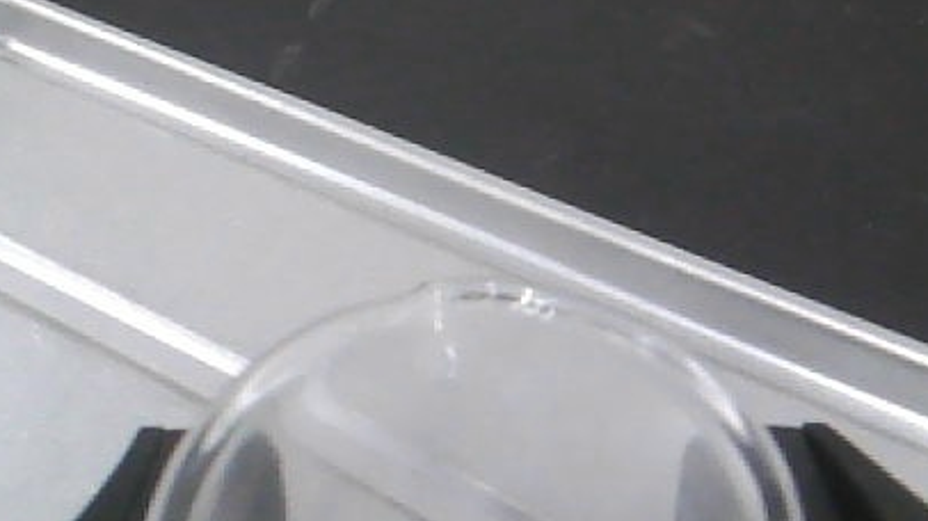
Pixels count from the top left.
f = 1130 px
Determine whether the silver tray is positioned to the right of the gripper in the frame. Answer: Nope.
Along the gripper's pointing direction, would the silver tray lie beyond a 18 centimeters advance? Answer: Nope.
